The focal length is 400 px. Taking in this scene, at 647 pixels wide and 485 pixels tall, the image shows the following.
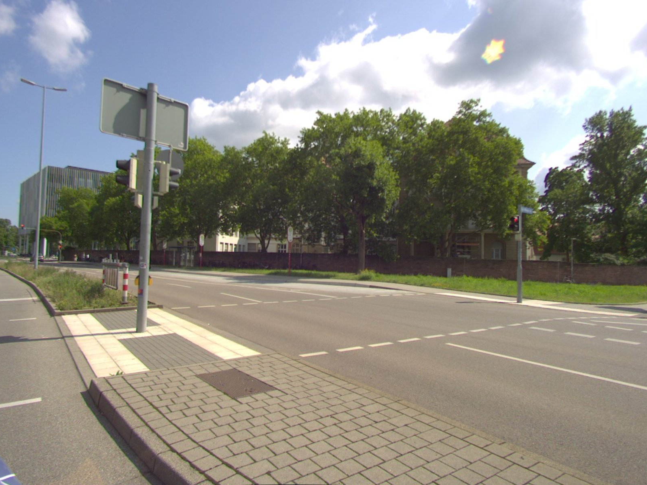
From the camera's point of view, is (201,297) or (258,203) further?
(258,203)

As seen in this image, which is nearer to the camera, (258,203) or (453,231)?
(453,231)

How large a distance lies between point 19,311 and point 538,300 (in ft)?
58.1

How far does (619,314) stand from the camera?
45.5ft

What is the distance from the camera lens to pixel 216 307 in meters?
11.4

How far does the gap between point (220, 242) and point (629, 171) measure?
6147 centimetres

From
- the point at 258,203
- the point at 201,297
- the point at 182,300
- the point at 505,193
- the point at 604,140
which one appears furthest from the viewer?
the point at 604,140

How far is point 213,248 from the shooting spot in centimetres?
7150

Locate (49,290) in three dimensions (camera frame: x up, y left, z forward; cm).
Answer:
(-164, 965, 1351)

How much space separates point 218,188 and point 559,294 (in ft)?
131

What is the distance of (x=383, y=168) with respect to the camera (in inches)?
1217

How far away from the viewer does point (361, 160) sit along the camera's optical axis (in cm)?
2760

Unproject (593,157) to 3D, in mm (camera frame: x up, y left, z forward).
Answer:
(10578, -34388, 54472)

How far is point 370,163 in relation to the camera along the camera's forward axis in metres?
26.8

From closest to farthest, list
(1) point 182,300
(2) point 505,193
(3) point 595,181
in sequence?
(1) point 182,300, (2) point 505,193, (3) point 595,181

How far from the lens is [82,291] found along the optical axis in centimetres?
1281

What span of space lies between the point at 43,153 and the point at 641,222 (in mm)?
61251

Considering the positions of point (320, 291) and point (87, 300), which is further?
point (320, 291)

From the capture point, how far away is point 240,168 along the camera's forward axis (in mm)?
48203

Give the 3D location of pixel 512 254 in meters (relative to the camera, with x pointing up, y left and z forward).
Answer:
(-1.53, -25.48, 56.80)

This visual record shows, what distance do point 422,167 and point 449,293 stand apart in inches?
1057

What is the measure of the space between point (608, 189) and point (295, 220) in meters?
43.2

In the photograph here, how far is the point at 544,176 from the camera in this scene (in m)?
78.5
